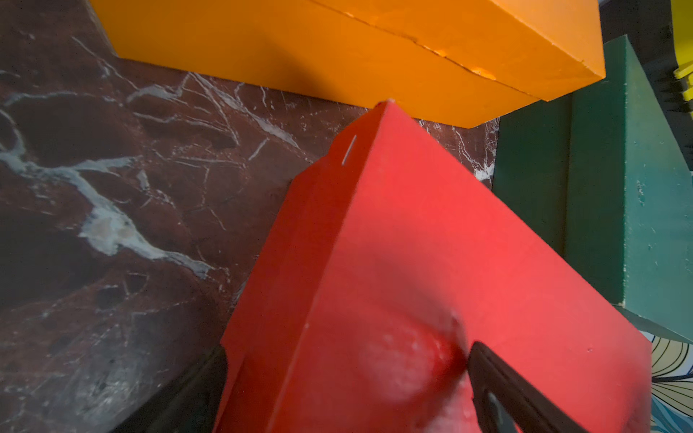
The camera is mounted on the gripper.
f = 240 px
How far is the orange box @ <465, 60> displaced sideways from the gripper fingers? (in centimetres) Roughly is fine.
right by 8 centimetres
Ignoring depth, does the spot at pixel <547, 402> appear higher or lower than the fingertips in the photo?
lower
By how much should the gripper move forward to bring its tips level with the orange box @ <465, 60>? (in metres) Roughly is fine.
0.13 metres
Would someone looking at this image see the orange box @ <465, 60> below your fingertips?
no
